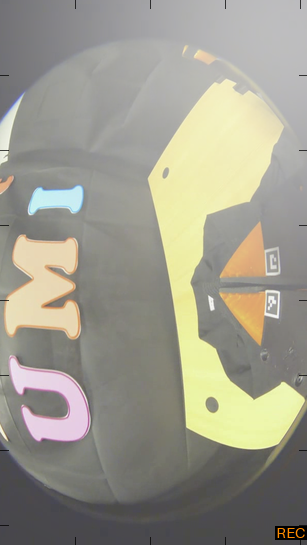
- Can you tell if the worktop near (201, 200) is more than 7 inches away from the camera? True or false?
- true
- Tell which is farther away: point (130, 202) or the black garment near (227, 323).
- point (130, 202)
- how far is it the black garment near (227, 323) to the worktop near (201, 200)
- 13.8 inches
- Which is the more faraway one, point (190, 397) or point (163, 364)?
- point (163, 364)
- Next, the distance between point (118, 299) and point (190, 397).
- 16.3 inches
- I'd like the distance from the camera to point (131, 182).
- 27.8 inches
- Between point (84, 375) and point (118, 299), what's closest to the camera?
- point (84, 375)
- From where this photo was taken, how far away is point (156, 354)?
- 19.3 inches
